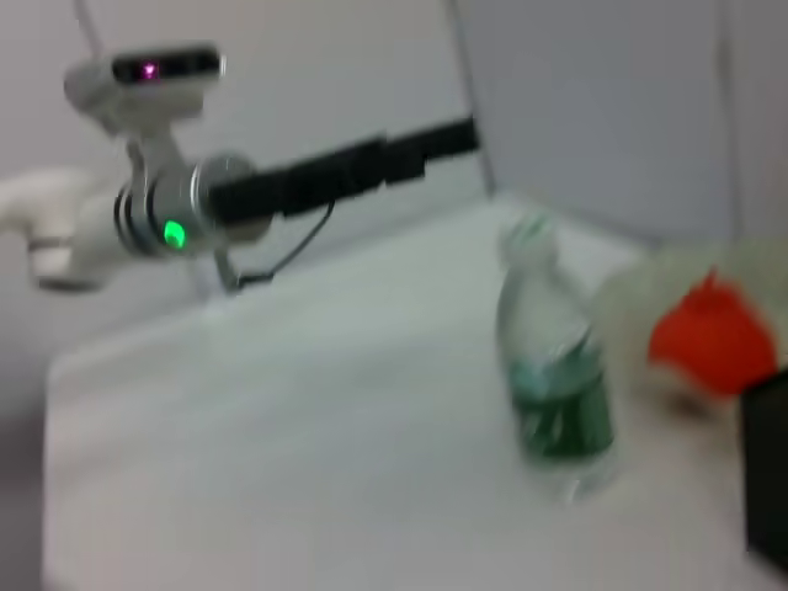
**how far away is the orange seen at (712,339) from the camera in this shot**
Approx. 49.0 cm.

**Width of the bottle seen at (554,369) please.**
Approx. 5.9 cm.

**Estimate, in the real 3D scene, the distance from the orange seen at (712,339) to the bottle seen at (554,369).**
Approx. 13.2 cm.

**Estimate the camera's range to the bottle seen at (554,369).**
Approx. 42.6 cm.

